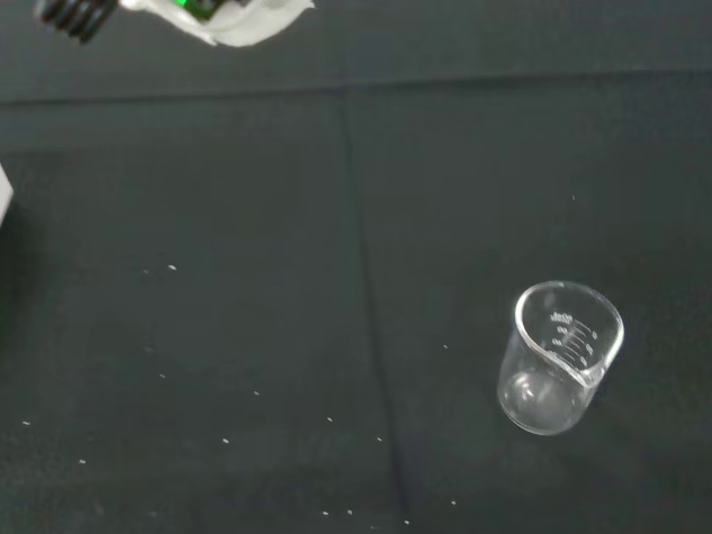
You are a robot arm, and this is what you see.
direct distance the spot at pixel (547,148)–the spot at pixel (628,379) (meters) ... 0.219
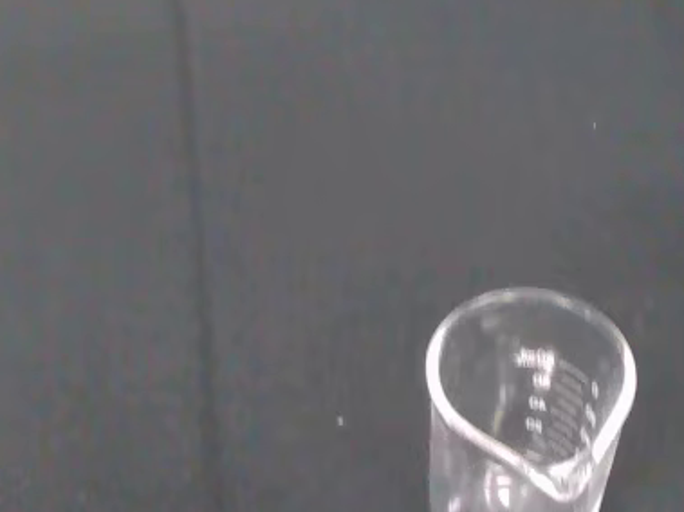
direct distance the spot at pixel (379,179)–the spot at pixel (183,420) (meters) ... 0.131
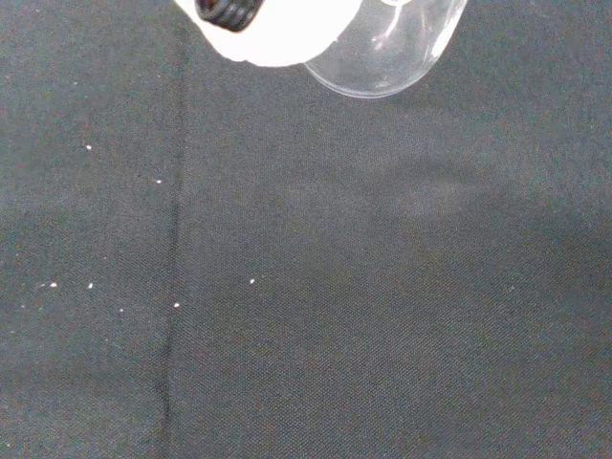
direct distance the spot at pixel (66,218)–the spot at pixel (322,190) (meters) ... 0.093
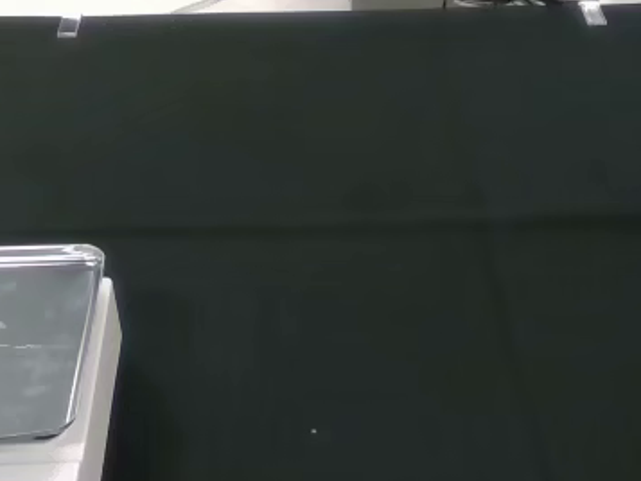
direct distance the spot at pixel (300,146)–the spot at pixel (485,96) (meters) ... 0.177
